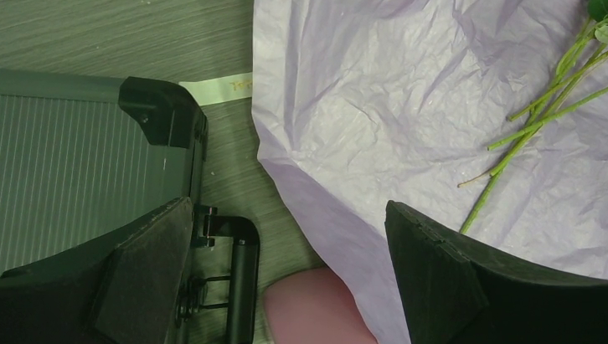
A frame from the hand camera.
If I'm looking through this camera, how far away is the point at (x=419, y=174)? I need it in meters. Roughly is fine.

0.38 m

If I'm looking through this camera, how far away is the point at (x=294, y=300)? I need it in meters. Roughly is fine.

0.29 m

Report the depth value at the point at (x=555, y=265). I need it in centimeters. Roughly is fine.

39 cm

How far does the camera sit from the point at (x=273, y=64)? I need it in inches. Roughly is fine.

12 in

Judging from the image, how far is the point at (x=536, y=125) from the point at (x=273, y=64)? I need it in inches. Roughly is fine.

11 in

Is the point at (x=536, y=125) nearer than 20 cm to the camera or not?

no

